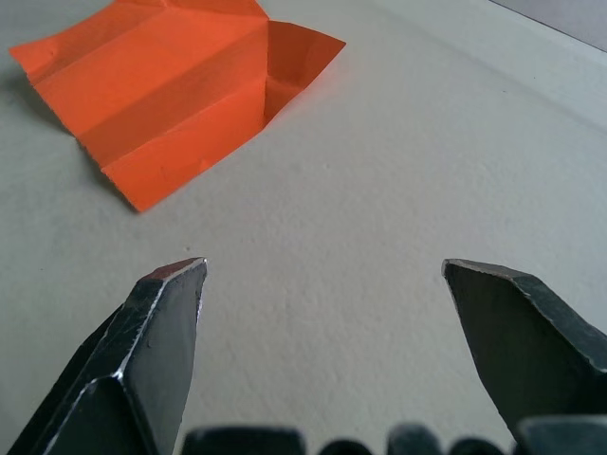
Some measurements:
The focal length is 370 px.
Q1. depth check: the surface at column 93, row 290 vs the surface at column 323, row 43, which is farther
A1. the surface at column 323, row 43

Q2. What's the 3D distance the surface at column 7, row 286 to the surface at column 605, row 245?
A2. 27.4 centimeters

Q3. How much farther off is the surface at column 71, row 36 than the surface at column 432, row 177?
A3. 4.8 centimeters

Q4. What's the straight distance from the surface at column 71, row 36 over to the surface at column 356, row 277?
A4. 23.5 centimeters

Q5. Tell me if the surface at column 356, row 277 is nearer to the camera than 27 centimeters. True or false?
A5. true

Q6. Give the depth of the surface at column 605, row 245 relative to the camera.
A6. 16.8 centimeters

